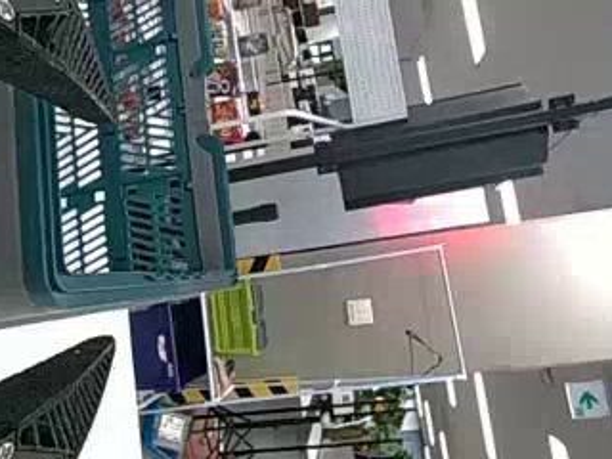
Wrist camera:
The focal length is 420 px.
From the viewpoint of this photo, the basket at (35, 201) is 18.1 centimeters away.
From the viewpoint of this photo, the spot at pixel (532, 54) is 312.3 centimeters away.
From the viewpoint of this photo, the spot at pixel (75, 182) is 50.0 centimeters away.
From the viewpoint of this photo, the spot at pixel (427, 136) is 140.4 centimeters away.
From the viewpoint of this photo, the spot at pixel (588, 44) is 257.5 centimeters away.
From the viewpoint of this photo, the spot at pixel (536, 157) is 146.1 centimeters away.
